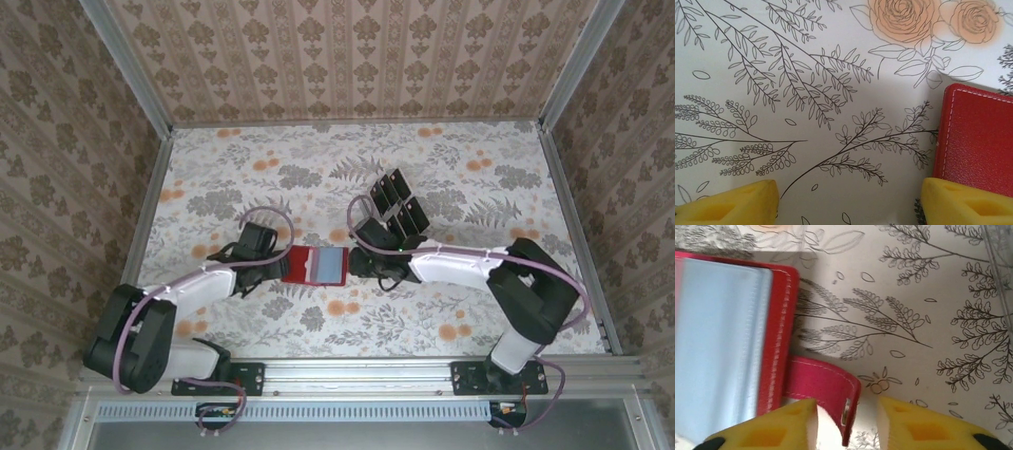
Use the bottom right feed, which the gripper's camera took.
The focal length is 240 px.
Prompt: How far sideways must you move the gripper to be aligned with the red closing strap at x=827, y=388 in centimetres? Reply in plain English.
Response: Centering the tool tip on the red closing strap at x=827, y=388 calls for a sideways translation of 0.9 cm left.

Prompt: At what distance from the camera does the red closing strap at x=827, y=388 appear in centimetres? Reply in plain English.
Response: The picture puts the red closing strap at x=827, y=388 at a depth of 11.1 cm.

